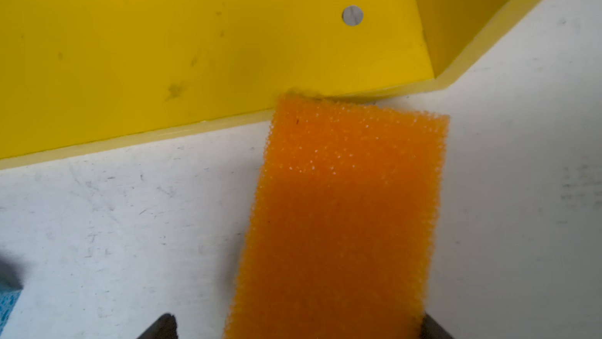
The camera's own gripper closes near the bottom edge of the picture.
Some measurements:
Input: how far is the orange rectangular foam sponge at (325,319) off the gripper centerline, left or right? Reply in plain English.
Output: Compared with the fingertips, the orange rectangular foam sponge at (325,319) sits off to the side by 0.5 in right.
